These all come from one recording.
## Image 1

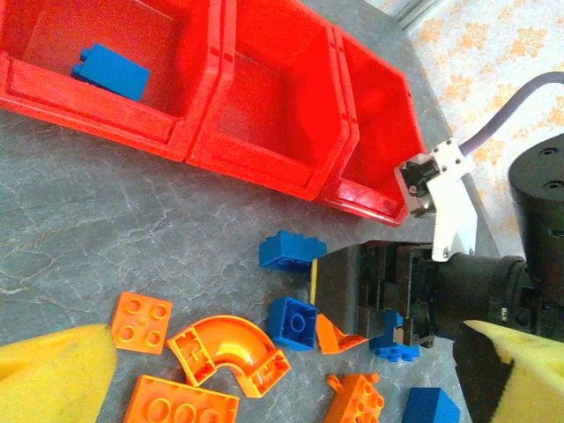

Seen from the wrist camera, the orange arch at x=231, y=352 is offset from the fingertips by 3.3 cm to the left.
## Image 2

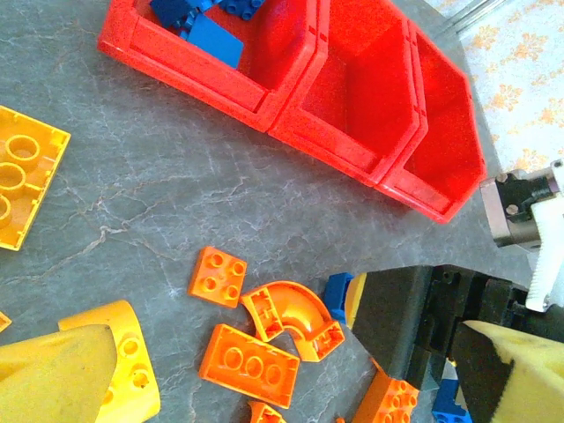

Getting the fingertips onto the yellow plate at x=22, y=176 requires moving 12.2 cm to the left, 1.7 cm up and 8.1 cm forward.
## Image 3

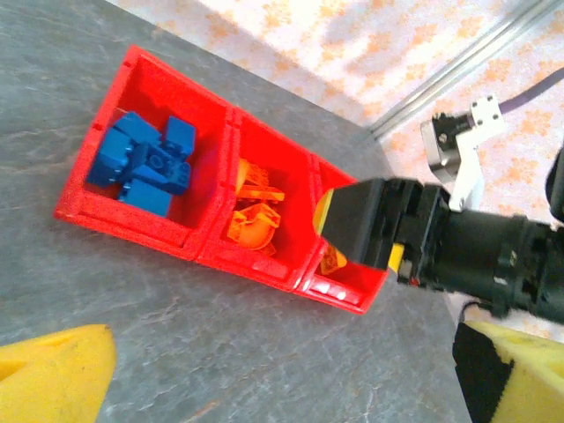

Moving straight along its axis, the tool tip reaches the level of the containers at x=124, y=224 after 18.4 cm.
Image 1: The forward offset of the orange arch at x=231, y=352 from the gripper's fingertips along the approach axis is 9.6 cm.
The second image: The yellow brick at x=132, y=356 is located 10.9 cm from the end effector's fingertips.
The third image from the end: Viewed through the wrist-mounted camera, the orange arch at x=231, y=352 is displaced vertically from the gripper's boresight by 11.2 cm down.
